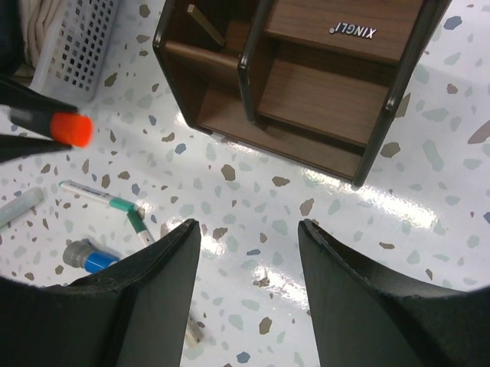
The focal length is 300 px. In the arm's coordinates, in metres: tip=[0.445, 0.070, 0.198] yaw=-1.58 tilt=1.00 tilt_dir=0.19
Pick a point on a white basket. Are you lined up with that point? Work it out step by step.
White basket: at (69, 66)
Going straight down, the gripper lands at: (300, 220)
Error right in the image ≈ -0.255 m
Error up in the image ≈ 0.177 m
Image right, in the arm's axes = (cos(yaw), sin(yaw)) = (cos(-1.58), sin(-1.58)) = (-0.009, -1.000)
Image up, in the arm's axes = (-sin(yaw), cos(yaw)) = (1.000, -0.009)
Move = error right · image right + error up · image up = -0.255 · (-0.009, -1.000) + 0.177 · (1.000, -0.009) = (0.179, 0.253) m
New position = tip + move = (0.445, 0.070) + (0.179, 0.253) = (0.624, 0.323) m
Length of the move = √(0.179² + 0.253²) = 0.310 m
Lined up (within 0.02 m)? 0.310 ≥ 0.02, so no
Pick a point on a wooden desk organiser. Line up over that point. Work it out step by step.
Wooden desk organiser: at (298, 88)
Going straight down, the gripper lands at: (300, 220)
Error right in the image ≈ 0.014 m
Error up in the image ≈ 0.106 m
Image right, in the arm's axes = (cos(yaw), sin(yaw)) = (cos(-1.58), sin(-1.58)) = (-0.009, -1.000)
Image up, in the arm's axes = (-sin(yaw), cos(yaw)) = (1.000, -0.009)
Move = error right · image right + error up · image up = 0.014 · (-0.009, -1.000) + 0.106 · (1.000, -0.009) = (0.106, -0.015) m
New position = tip + move = (0.445, 0.070) + (0.106, -0.015) = (0.551, 0.055) m
Length of the move = √(0.106² + (-0.015)²) = 0.107 m
Already lined up (within 0.02 m)? 0.107 ≥ 0.02, so no
